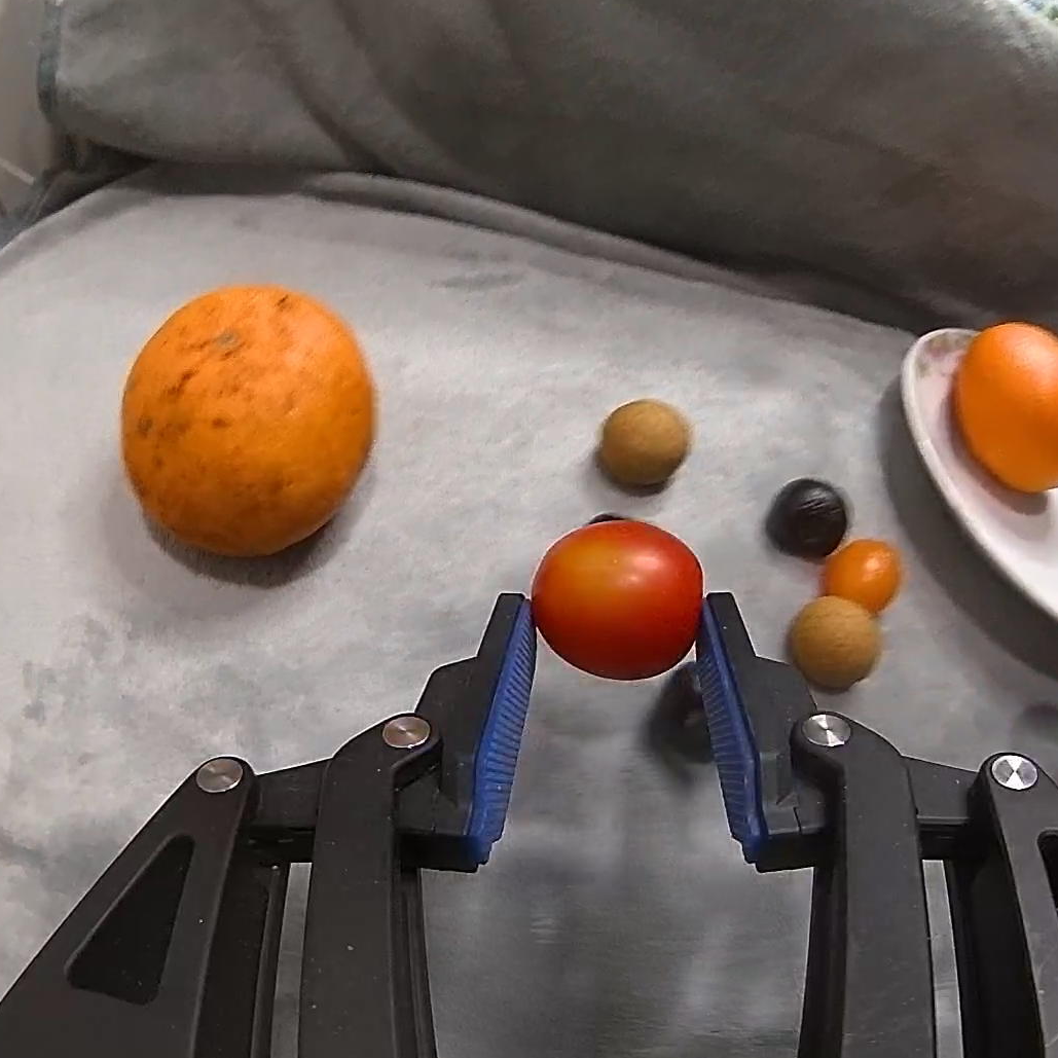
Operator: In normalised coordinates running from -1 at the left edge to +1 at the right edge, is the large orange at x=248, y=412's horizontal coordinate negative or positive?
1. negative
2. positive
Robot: 1. negative
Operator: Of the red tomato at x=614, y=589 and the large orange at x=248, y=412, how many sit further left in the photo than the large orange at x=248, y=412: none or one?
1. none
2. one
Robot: 1. none
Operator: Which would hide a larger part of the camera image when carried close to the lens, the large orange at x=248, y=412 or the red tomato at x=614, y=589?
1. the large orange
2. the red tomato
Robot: 1. the large orange
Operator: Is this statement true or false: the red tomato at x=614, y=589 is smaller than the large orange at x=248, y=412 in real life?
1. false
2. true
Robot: 2. true
